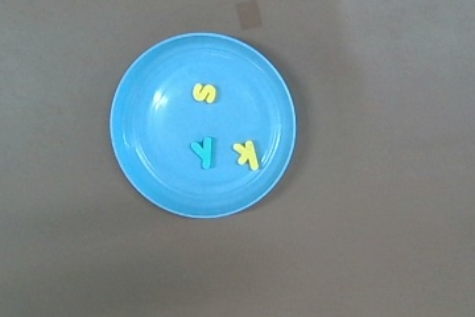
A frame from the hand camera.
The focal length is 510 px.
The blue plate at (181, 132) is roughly 19.6 cm across.
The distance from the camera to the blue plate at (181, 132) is 56.5 cm.
